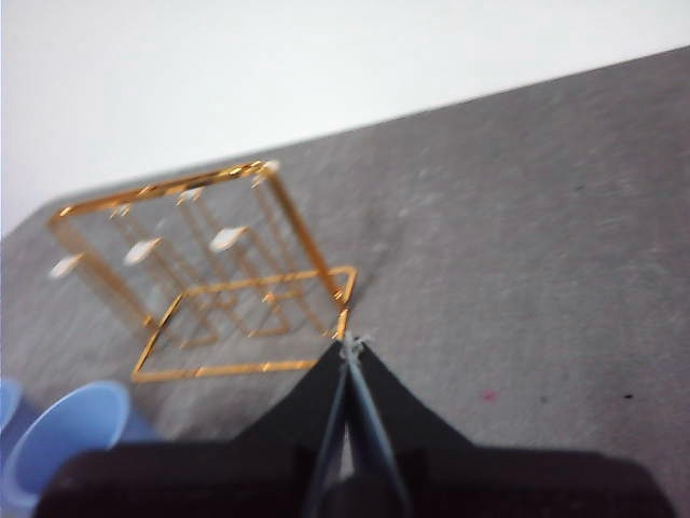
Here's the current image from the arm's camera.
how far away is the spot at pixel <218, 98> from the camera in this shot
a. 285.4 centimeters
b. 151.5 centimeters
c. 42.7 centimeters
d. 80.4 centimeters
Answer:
d
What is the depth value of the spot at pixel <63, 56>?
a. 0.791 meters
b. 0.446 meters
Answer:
a
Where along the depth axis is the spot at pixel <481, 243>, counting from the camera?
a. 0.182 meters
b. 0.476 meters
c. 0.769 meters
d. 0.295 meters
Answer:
b
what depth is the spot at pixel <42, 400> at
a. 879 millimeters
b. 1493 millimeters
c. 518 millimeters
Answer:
c
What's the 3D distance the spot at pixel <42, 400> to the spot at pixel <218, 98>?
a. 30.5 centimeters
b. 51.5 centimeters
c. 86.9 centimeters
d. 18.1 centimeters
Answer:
b
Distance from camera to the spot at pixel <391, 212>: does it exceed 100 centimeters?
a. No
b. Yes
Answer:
a
